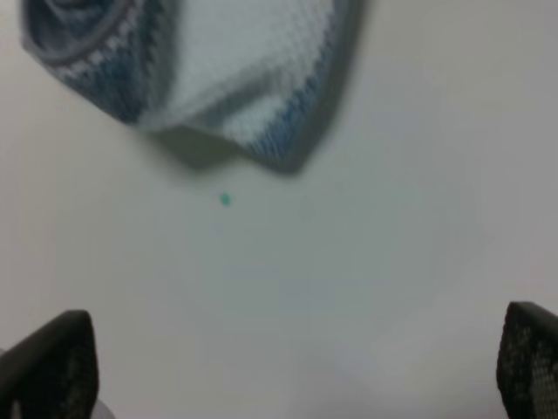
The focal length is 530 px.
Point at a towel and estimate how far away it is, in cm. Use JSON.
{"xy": [219, 71], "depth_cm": 28.2}
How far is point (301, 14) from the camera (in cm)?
28.3
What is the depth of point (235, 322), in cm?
35.6
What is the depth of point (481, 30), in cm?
35.4
